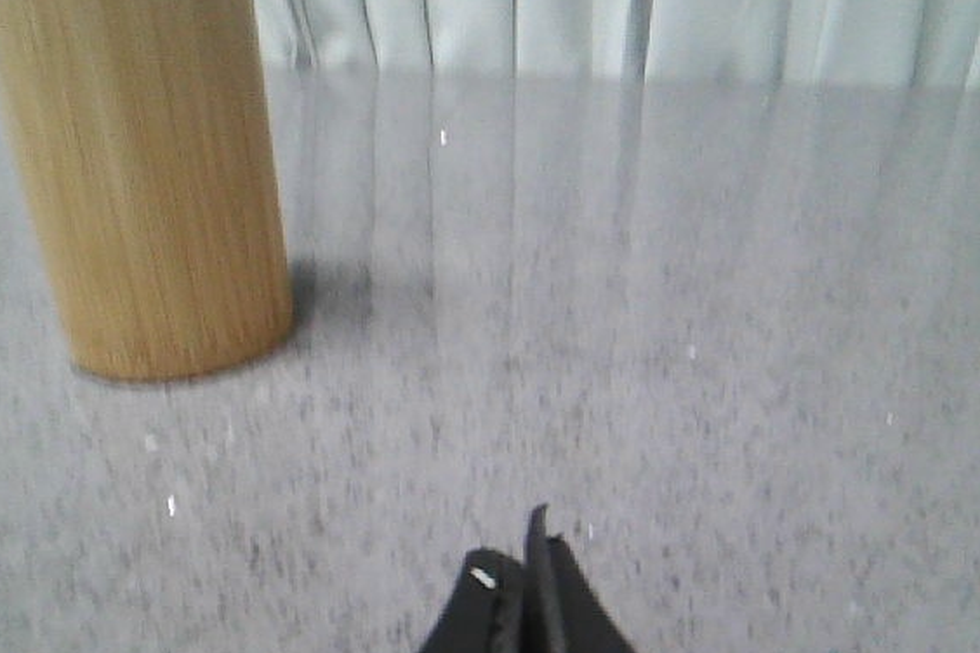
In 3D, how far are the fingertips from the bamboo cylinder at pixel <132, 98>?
Close to 0.202 m.
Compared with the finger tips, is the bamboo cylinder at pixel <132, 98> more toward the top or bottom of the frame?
The bamboo cylinder at pixel <132, 98> is closer to the top edge than the finger tips.
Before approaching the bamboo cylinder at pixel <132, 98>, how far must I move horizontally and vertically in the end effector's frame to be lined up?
The gripper should go 0.110 m left and 0.059 m up.
